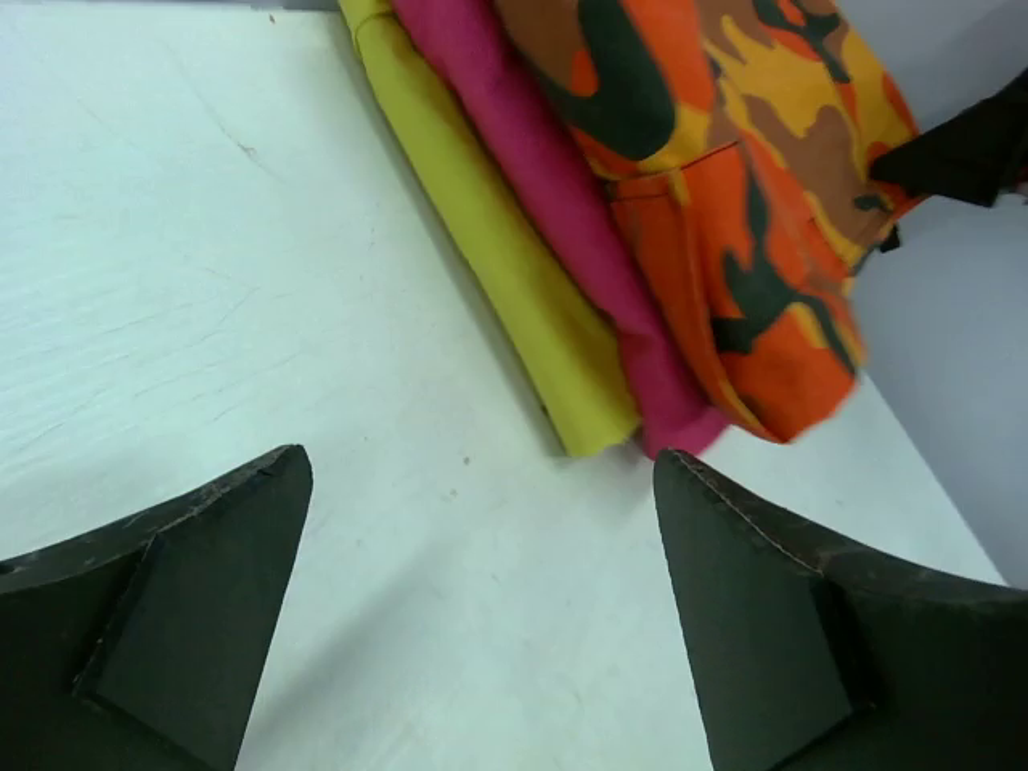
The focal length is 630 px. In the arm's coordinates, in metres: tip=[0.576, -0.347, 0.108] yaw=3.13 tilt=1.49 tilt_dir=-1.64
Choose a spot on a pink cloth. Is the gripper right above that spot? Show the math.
Pink cloth: pixel (458, 32)
Where the gripper would land: (340, 551)
Gap right in the picture ≈ -0.009 m (as if seen from straight overhead; perspective puts the point's pixel right of the landing spot)
Gap up in the picture ≈ 0.212 m
Picture right, in the arm's axes = (cos(yaw), sin(yaw)) = (cos(3.13), sin(3.13)) = (-1.000, 0.012)
Picture up, in the arm's axes = (-sin(yaw), cos(yaw)) = (-0.012, -1.000)
Move = gap right * picture right + gap up * picture up = -0.009 * (-1.000, 0.012) + 0.212 * (-0.012, -1.000) = (0.006, -0.212) m
Target = tip + move = (0.576, -0.347) + (0.006, -0.212) = (0.582, -0.559) m
Distance to move = sqrt(0.006^2 + (-0.212)^2) = 0.212 m
Lined up (within 0.02 m)? 0.212 >= 0.02, so no
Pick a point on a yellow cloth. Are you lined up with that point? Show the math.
Yellow cloth: pixel (562, 338)
Where the gripper would land: (340, 551)
Gap right in the picture ≈ 0.076 m
Gap up in the picture ≈ 0.106 m
Picture right, in the arm's axes = (cos(yaw), sin(yaw)) = (cos(3.13), sin(3.13)) = (-1.000, 0.012)
Picture up, in the arm's axes = (-sin(yaw), cos(yaw)) = (-0.012, -1.000)
Move = gap right * picture right + gap up * picture up = 0.076 * (-1.000, 0.012) + 0.106 * (-0.012, -1.000) = (-0.077, -0.105) m
Target = tip + move = (0.576, -0.347) + (-0.077, -0.105) = (0.499, -0.452) m
Distance to move = sqrt((-0.077)^2 + (-0.105)^2) = 0.130 m
Lined up (within 0.02 m)? 0.130 >= 0.02, so no
